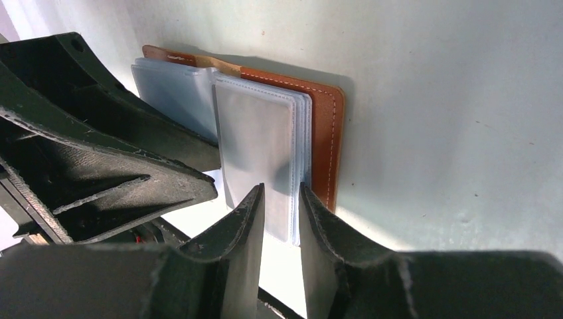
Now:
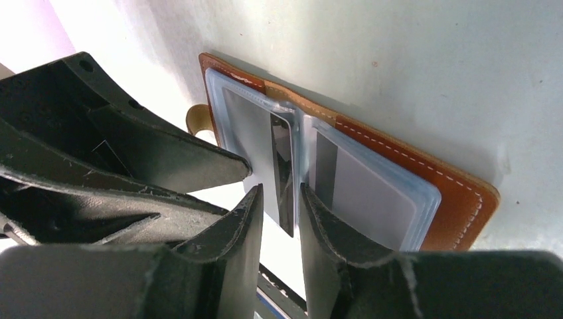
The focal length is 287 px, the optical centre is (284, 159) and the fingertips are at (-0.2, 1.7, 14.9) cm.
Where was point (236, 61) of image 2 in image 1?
[174, 43]
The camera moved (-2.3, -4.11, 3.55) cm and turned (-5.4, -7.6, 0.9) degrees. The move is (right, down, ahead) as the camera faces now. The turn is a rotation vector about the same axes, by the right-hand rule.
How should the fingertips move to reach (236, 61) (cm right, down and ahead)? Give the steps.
In image 1: (174, 43)
Lens distortion: small
With the camera's turn undone = (174, 43) rotated by (5.4, 7.6, -0.9) degrees = (210, 17)
Disparity in y = 17 − 61 = -44 px
Pixels from centre = 17 − 159 = -142 px
Depth = (focal length × move down − pixels from centre × move ahead) / disparity = (287 × (-4.11) − (-142) × 3.55) / (-44) = (-1179.57 − (-504.1)) / (-44) = -675.47 / (-44) = 15.4 cm
Right of the camera = (x − centre x) × depth / focal length = (236 − 284) × 15.4 / 287 = -2.6 cm
Down from the camera = (y − centre y) × depth / focal length = (61 − 159) × 15.4 / 287 = -5.3 cm
From the fingertips = (right, down, depth) − fingertips = (-2.6, -5.3, 15.4) − (-0.2, 1.7, 14.9) = (-2.4, -7.0, 0.5) cm
Would closing now pinch that exact spot? no
